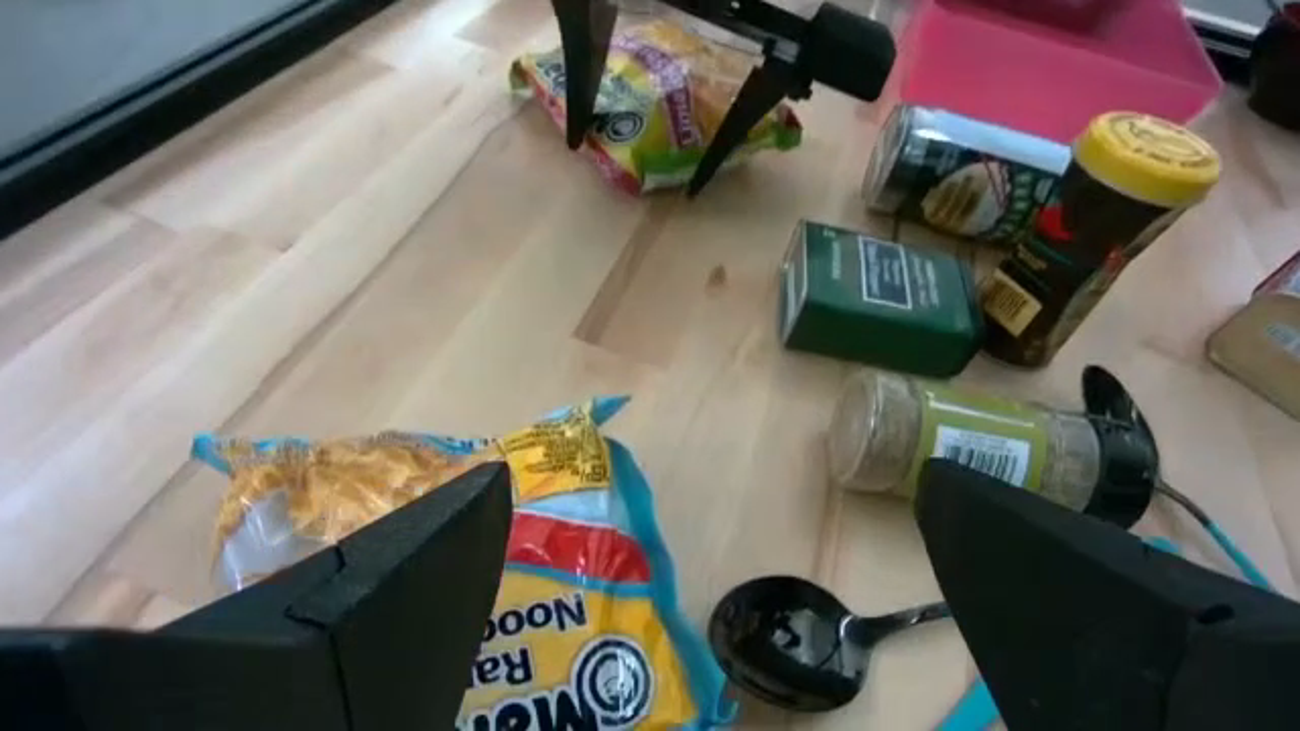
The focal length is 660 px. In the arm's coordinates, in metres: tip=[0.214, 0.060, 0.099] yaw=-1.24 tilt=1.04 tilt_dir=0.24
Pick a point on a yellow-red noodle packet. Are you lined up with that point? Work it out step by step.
Yellow-red noodle packet: at (573, 593)
Where the gripper would land if lowered vertically: (650, 644)
Error right in the picture ≈ -0.021 m
Error up in the picture ≈ 0.010 m
Picture right, in the arm's axes = (cos(yaw), sin(yaw)) = (cos(-1.24), sin(-1.24)) = (0.325, -0.946)
Picture up, in the arm's axes = (-sin(yaw), cos(yaw)) = (0.946, 0.325)
Move = error right × picture right + error up × picture up = -0.021 × (0.325, -0.946) + 0.010 × (0.946, 0.325) = (0.003, 0.023) m
Goal = tip + move = (0.214, 0.060) + (0.003, 0.023) = (0.217, 0.083) m
Distance to move = √(0.003² + 0.023²) = 0.023 m
Lined up (within 0.02 m)? 0.023 ≥ 0.02, so no
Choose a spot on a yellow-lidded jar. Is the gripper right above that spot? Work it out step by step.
Yellow-lidded jar: at (1099, 224)
Where the gripper would land if lowered vertically: (650, 644)
Error right in the picture ≈ 0.168 m
Error up in the picture ≈ 0.147 m
Picture right, in the arm's axes = (cos(yaw), sin(yaw)) = (cos(-1.24), sin(-1.24)) = (0.325, -0.946)
Picture up, in the arm's axes = (-sin(yaw), cos(yaw)) = (0.946, 0.325)
Move = error right × picture right + error up × picture up = 0.168 × (0.325, -0.946) + 0.147 × (0.946, 0.325) = (0.194, -0.111) m
Goal = tip + move = (0.214, 0.060) + (0.194, -0.111) = (0.408, -0.051) m
Distance to move = √(0.194² + (-0.111)²) = 0.224 m
Lined up (within 0.02 m)? 0.224 ≥ 0.02, so no
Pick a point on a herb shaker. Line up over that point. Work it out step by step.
Herb shaker: at (976, 447)
Where the gripper would land if lowered vertically: (650, 644)
Error right in the picture ≈ 0.111 m
Error up in the picture ≈ 0.067 m
Picture right, in the arm's axes = (cos(yaw), sin(yaw)) = (cos(-1.24), sin(-1.24)) = (0.325, -0.946)
Picture up, in the arm's axes = (-sin(yaw), cos(yaw)) = (0.946, 0.325)
Move = error right × picture right + error up × picture up = 0.111 × (0.325, -0.946) + 0.067 × (0.946, 0.325) = (0.099, -0.083) m
Goal = tip + move = (0.214, 0.060) + (0.099, -0.083) = (0.313, -0.023) m
Distance to move = √(0.099² + (-0.083)²) = 0.129 m
Lined up to begin with (within 0.02 m)? 0.129 ≥ 0.02, so no
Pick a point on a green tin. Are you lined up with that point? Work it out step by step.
Green tin: at (876, 301)
Where the gripper would land if lowered vertically: (650, 644)
Error right in the picture ≈ 0.096 m
Error up in the picture ≈ 0.144 m
Picture right, in the arm's axes = (cos(yaw), sin(yaw)) = (cos(-1.24), sin(-1.24)) = (0.325, -0.946)
Picture up, in the arm's axes = (-sin(yaw), cos(yaw)) = (0.946, 0.325)
Move = error right × picture right + error up × picture up = 0.096 × (0.325, -0.946) + 0.144 × (0.946, 0.325) = (0.167, -0.044) m
Goal = tip + move = (0.214, 0.060) + (0.167, -0.044) = (0.381, 0.016) m
Distance to move = √(0.167² + (-0.044)²) = 0.173 m
Lined up (within 0.02 m)? 0.173 ≥ 0.02, so no
